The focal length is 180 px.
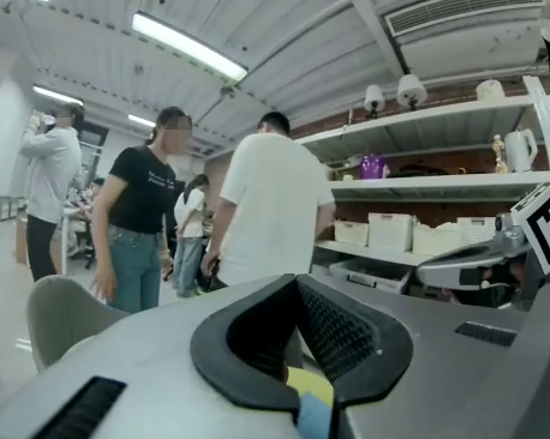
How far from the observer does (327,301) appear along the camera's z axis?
8.6cm

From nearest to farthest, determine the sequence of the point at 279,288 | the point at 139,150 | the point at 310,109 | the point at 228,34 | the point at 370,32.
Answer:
the point at 279,288, the point at 139,150, the point at 370,32, the point at 228,34, the point at 310,109

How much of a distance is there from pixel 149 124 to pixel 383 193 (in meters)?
4.141

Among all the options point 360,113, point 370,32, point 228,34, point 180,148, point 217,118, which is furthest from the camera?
point 217,118

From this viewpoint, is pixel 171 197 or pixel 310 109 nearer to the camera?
pixel 171 197

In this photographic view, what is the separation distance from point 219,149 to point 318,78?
350.2 centimetres

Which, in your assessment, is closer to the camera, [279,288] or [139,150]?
[279,288]

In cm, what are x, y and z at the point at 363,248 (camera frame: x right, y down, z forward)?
(53.9, 19.6, 105.5)

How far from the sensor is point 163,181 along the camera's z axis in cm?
83.8

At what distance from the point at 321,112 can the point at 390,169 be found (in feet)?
4.114

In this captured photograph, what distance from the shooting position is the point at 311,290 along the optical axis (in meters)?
0.099

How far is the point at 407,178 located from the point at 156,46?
2.991 m

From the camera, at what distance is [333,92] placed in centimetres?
201.2

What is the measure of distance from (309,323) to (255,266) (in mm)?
714

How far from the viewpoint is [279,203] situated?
2.633 ft

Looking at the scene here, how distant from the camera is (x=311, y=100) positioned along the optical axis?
2.273m

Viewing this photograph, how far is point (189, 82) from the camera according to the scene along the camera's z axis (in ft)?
7.078

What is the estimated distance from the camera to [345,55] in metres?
1.341

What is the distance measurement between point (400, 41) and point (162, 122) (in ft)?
5.928

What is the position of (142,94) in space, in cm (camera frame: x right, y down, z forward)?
(-256.2, -220.0, 249.2)

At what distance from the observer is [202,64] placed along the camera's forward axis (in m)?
1.763

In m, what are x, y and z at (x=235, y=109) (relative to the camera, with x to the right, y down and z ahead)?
(-0.738, -1.936, 2.840)

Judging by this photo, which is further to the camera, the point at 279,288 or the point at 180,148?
the point at 180,148
